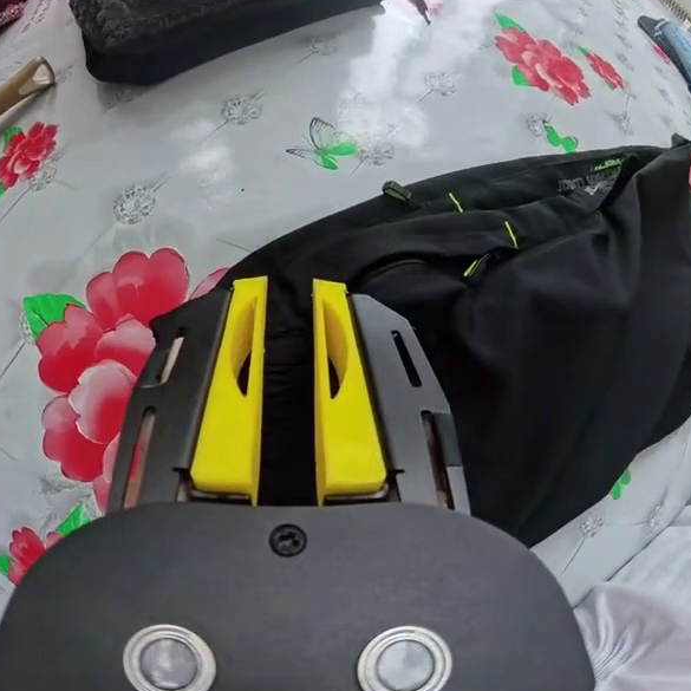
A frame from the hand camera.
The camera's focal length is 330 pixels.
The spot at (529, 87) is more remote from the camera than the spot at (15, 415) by 9.6 centimeters.
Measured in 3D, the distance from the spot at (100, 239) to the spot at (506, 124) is 37.3 centimeters.
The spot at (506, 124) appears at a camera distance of 25.6 centimeters.
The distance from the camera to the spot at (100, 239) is 19.2 centimeters.
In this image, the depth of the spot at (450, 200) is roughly 22.5 centimeters.
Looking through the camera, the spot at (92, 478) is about 18.4 centimeters away.
